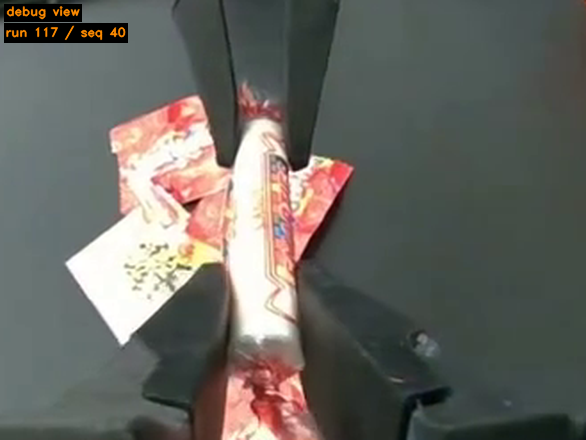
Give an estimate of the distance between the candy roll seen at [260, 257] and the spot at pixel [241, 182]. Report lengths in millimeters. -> Around 21 millimetres
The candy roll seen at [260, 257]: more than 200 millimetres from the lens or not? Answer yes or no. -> No
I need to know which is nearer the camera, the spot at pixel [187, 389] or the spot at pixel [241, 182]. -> The spot at pixel [187, 389]
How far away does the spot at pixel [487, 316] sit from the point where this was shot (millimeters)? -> Around 287 millimetres
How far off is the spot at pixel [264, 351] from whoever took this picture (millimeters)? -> Around 92 millimetres
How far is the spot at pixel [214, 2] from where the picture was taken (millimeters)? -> Around 119 millimetres
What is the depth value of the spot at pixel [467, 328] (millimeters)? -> Around 284 millimetres
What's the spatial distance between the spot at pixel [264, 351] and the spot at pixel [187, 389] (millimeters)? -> Around 31 millimetres
